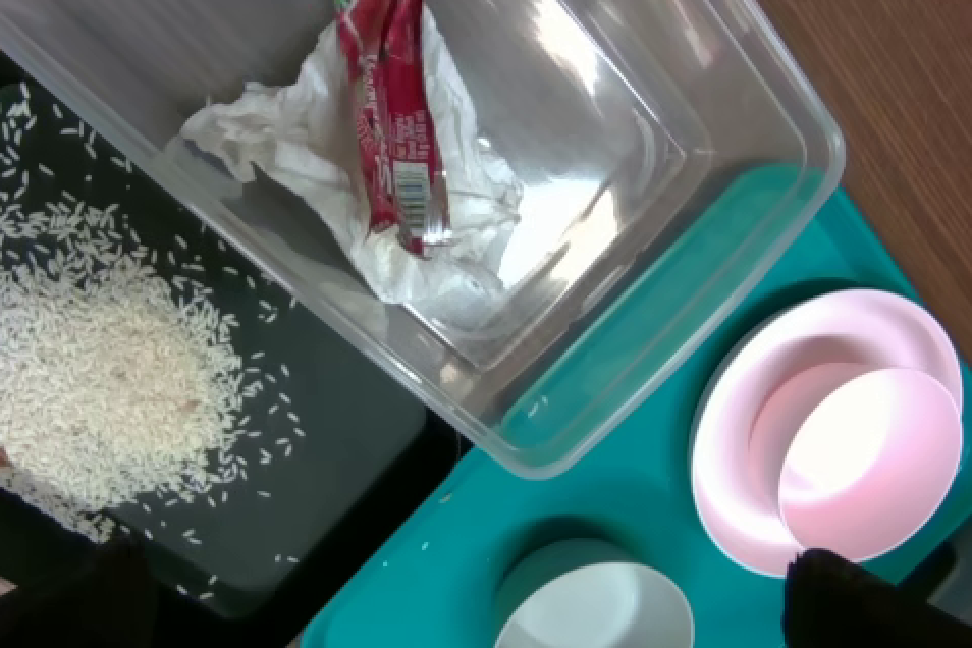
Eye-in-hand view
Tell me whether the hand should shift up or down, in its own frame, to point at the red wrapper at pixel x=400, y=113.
up
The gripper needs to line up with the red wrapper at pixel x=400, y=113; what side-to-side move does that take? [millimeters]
30 millimeters to the left
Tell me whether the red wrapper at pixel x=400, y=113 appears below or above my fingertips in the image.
above
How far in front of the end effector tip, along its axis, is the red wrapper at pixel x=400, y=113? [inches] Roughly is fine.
9 inches
